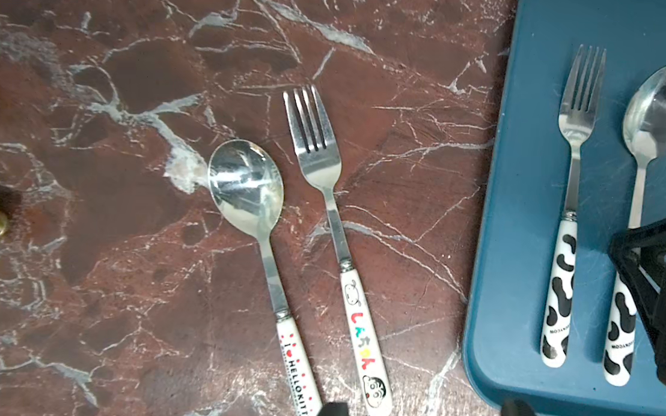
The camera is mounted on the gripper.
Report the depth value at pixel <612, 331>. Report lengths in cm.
21
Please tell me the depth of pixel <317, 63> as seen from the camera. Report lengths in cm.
24
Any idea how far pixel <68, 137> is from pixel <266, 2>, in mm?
126
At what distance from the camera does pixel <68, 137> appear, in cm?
25
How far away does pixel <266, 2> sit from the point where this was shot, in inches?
10
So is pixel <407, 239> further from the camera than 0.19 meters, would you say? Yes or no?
Yes
